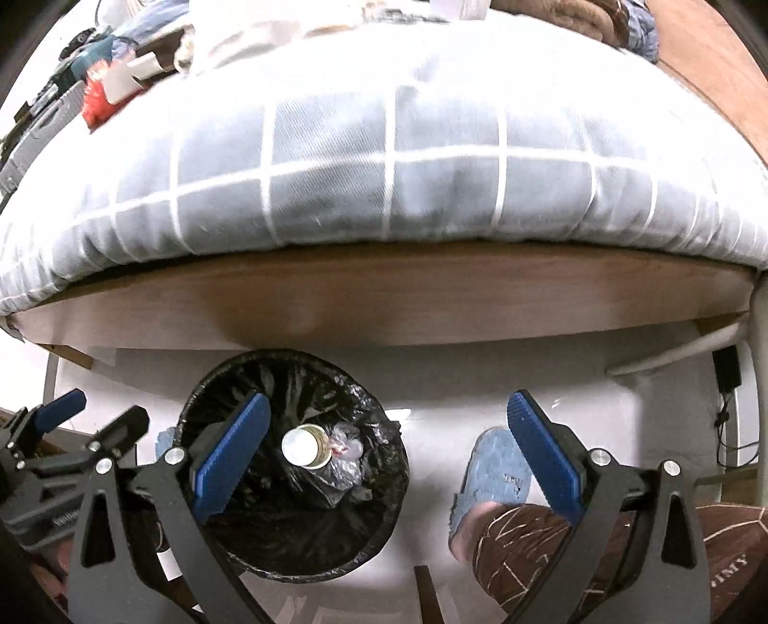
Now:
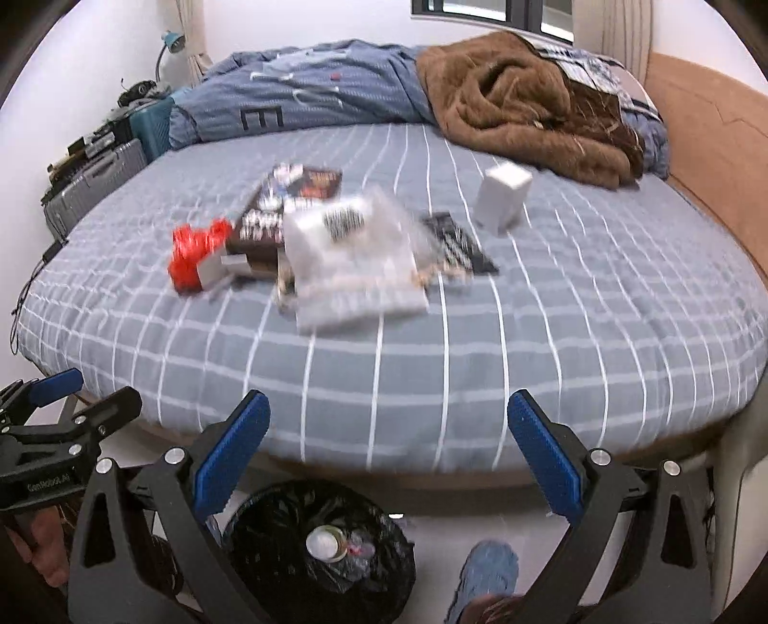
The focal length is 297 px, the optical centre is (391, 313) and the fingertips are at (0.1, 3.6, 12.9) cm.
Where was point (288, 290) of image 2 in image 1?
[189, 51]
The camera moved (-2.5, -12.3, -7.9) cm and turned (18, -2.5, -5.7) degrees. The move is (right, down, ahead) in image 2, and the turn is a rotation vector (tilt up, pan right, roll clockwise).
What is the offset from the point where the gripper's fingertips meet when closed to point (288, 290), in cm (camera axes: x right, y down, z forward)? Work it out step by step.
In image 1: (189, 51)
Lens distortion: too large to triangulate
Depth by eye ≈ 23.1 cm
Right of the camera ≈ -8.4 cm
Down from the camera ≈ -1.9 cm
Offset = (right, down, depth) - fingertips = (-8.4, -1.9, 23.1) - (0.1, 3.6, 12.9) = (-8.5, -5.5, 10.2) cm
Between the fingers? no
